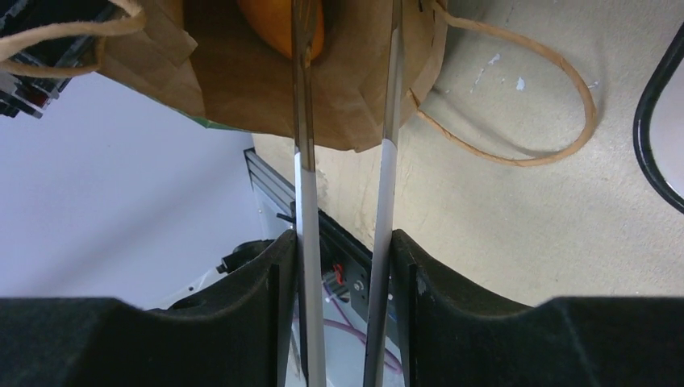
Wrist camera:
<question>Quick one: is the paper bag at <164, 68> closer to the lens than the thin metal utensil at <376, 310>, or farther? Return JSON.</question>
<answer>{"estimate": "farther"}</answer>
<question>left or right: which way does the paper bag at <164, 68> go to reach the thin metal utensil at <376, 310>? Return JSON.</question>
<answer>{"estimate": "right"}</answer>
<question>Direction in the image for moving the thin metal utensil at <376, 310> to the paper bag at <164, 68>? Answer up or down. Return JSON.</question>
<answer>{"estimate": "up"}</answer>
